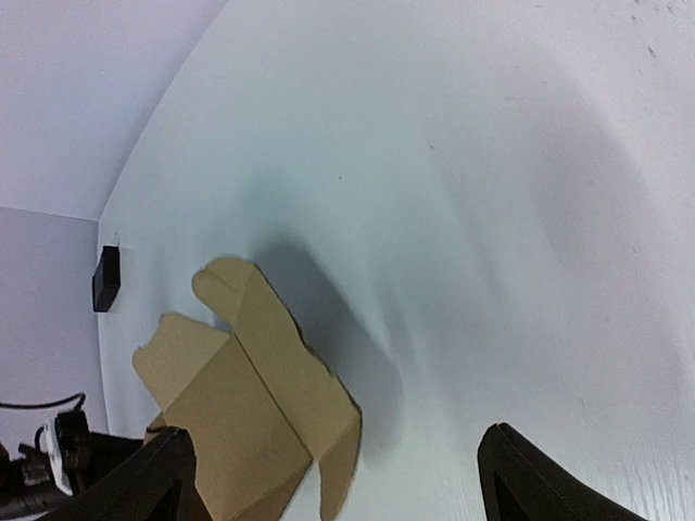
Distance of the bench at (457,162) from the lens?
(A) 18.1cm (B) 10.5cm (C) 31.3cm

A

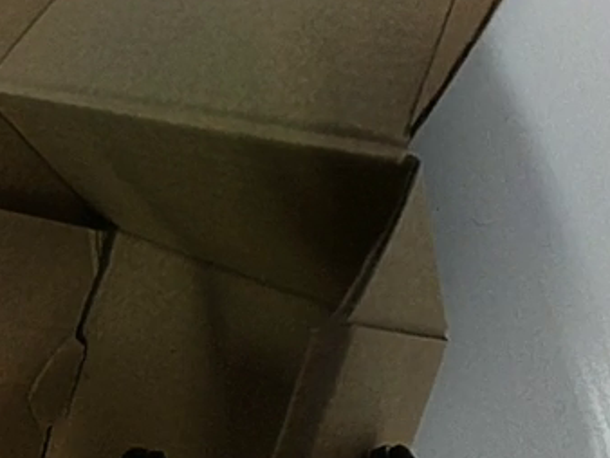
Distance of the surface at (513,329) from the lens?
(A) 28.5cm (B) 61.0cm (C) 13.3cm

C

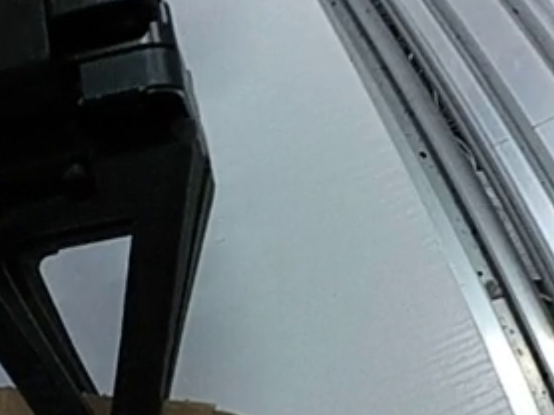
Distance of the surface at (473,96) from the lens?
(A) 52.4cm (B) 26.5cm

B

